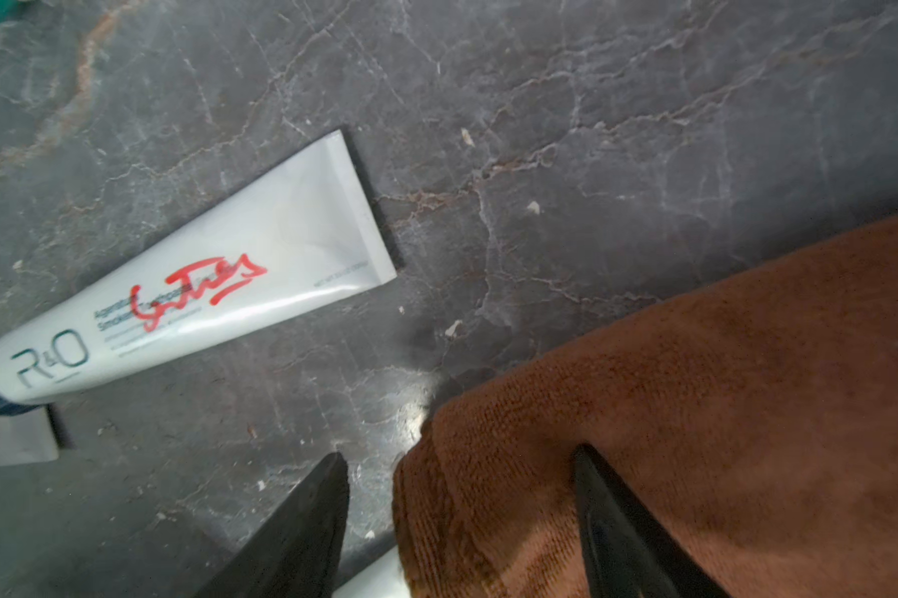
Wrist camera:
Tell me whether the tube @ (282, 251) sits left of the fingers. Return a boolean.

True

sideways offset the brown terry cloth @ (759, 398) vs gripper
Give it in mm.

Just about 77 mm right.

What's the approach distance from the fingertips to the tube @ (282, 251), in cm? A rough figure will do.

5 cm in the pointing direction.

